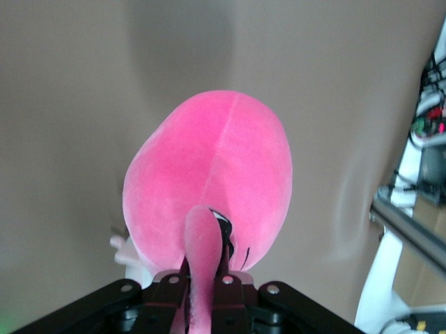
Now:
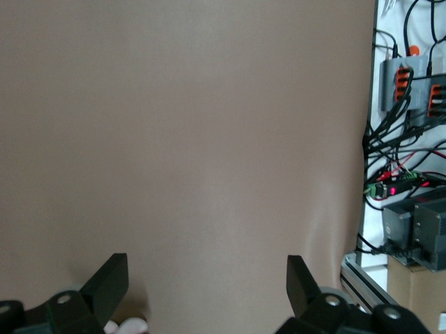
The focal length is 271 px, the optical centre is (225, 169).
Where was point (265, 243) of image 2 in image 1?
[306, 165]
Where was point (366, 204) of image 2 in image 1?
[409, 142]
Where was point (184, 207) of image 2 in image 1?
hidden
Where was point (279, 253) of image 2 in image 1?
[317, 177]
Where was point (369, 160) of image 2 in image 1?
[423, 94]
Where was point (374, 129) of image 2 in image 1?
[436, 61]
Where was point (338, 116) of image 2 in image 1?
[405, 39]
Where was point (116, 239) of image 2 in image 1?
hidden
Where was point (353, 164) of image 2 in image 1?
[407, 95]
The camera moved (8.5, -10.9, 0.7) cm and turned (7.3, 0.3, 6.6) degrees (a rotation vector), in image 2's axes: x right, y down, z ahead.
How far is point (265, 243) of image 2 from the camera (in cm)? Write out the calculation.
In image 1: (306, 165)
Lens distortion: small
With the camera's turn undone = (306, 165) rotated by (-7.3, -0.3, -6.6) degrees = (306, 190)
Disparity in y = 190 - 243 = -53 px
Pixels from centre = 190 - 169 = 21 px
Depth = (focal length * move down - pixels from centre * move ahead) / disparity = (271 * (-10.9) - 21 * 0.7) / (-53) = (-2953.9 - 14.7) / (-53) = -2968.6 / (-53) = 56.0 cm
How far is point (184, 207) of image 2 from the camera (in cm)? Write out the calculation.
In image 1: hidden, so can't triangulate
Estimated depth ~ 50.0 cm
